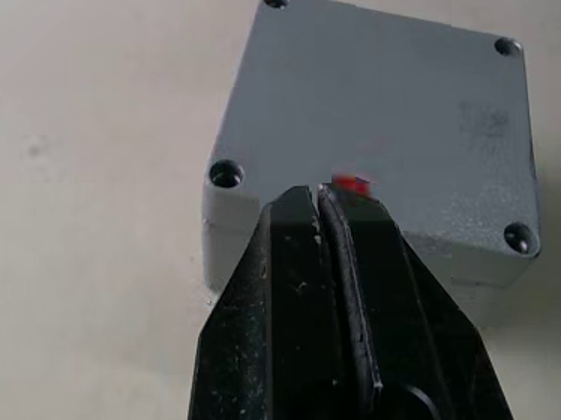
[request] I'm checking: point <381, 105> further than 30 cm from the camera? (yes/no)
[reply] no
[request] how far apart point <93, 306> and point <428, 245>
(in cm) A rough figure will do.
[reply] 10 cm
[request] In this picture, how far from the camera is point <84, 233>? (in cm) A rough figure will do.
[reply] 18 cm
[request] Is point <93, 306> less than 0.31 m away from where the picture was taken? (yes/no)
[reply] yes
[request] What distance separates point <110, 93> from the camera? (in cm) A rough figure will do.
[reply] 21 cm
